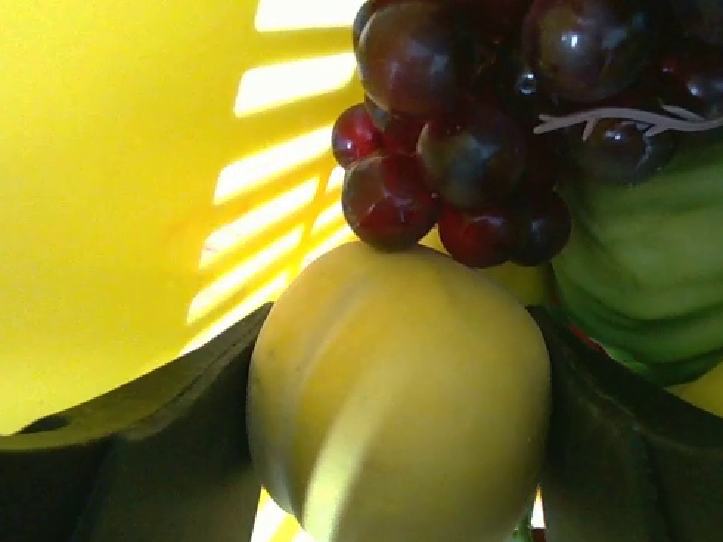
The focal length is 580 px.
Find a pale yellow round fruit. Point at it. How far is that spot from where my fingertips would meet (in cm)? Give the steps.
Where the fingertips would meet: pixel (404, 320), depth ≈ 14.9 cm
Pale yellow round fruit: pixel (399, 392), depth ≈ 9.3 cm
Forward = object depth - fingertip depth = 9.3 - 14.9 = -5.6 cm
Right of the fingertips ≈ 0.1 cm
Down from the fingertips ≈ 0.4 cm
Distance = √(forward² + right² + down²) = √((-5.6)² + 0.1² + 0.4²) = 5.6 cm
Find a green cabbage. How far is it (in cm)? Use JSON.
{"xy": [677, 263], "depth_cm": 10.4}
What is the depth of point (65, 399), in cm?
9.6
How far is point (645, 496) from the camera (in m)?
0.065
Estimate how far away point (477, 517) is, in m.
0.096
